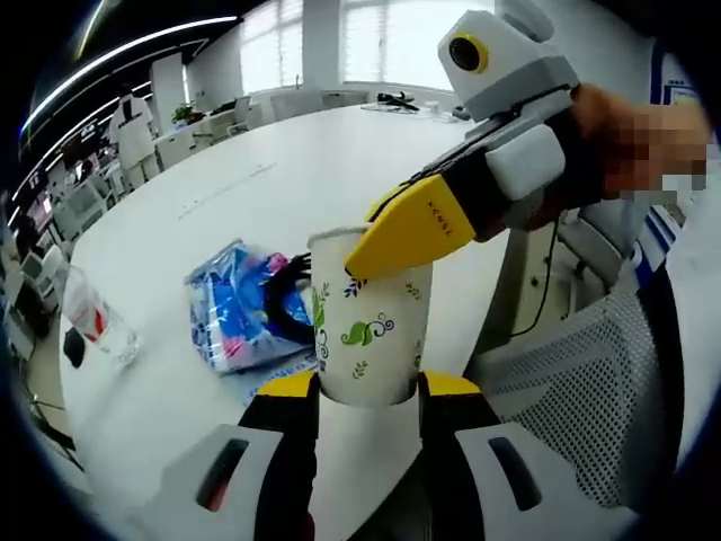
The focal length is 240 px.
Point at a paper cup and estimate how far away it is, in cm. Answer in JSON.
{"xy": [368, 324], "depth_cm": 9.5}
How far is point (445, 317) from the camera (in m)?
0.248
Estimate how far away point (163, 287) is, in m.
0.258
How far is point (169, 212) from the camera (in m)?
0.411
